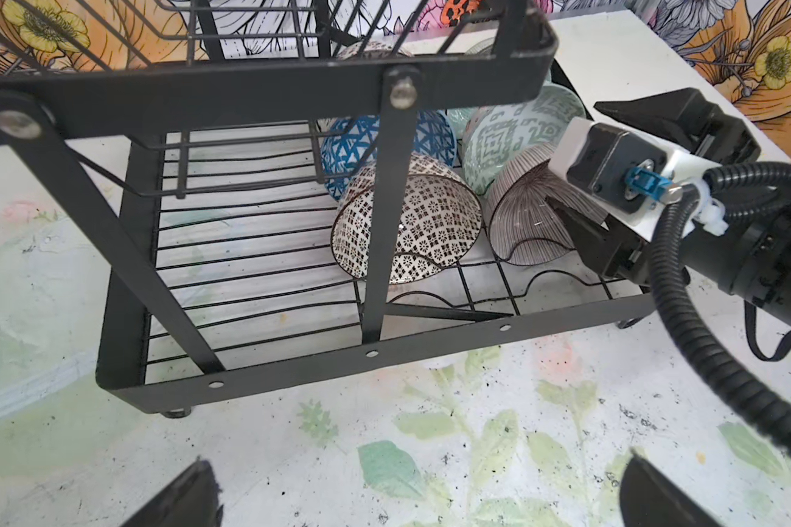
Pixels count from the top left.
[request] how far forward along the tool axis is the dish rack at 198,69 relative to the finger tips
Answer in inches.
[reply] Around 2.1 inches
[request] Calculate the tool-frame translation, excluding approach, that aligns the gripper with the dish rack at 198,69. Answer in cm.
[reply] Left: 5.6 centimeters; up: 8.0 centimeters
